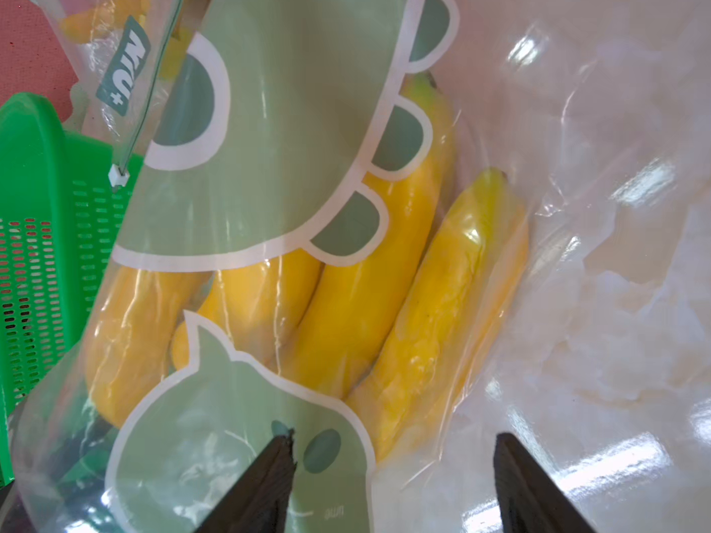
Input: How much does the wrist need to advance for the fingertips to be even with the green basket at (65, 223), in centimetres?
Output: 16.0 centimetres
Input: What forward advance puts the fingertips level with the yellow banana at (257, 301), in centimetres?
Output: 3.7 centimetres
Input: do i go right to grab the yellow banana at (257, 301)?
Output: no
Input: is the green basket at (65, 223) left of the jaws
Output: yes
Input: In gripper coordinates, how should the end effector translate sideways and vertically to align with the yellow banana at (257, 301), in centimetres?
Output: 4.6 centimetres to the left, then 2.5 centimetres up
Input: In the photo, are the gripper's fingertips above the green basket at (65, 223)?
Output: no
